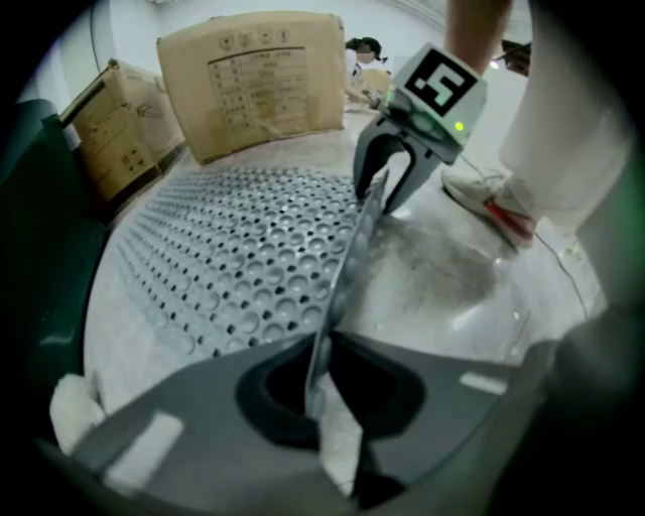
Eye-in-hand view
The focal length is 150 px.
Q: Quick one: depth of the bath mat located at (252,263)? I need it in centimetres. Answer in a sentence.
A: Relative to the camera, the bath mat located at (252,263) sits at a depth of 16.8cm.
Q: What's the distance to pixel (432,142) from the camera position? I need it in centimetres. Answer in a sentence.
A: The distance from the camera to pixel (432,142) is 12.2cm.
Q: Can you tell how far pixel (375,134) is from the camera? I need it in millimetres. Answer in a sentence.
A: The distance between the lens and pixel (375,134) is 156mm.
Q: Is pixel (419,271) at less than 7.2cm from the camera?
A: no
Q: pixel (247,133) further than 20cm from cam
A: yes
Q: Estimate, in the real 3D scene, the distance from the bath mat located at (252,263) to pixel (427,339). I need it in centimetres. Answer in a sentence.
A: The distance from the bath mat located at (252,263) to pixel (427,339) is 20.6cm.
